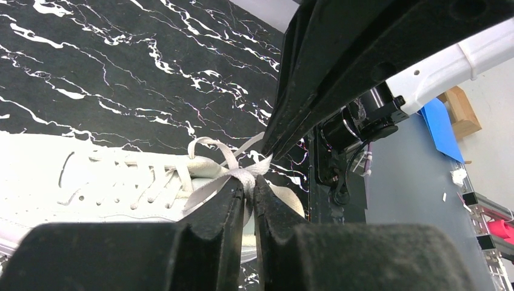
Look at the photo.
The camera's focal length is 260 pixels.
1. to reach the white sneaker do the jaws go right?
nope
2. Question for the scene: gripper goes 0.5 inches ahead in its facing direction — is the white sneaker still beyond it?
yep
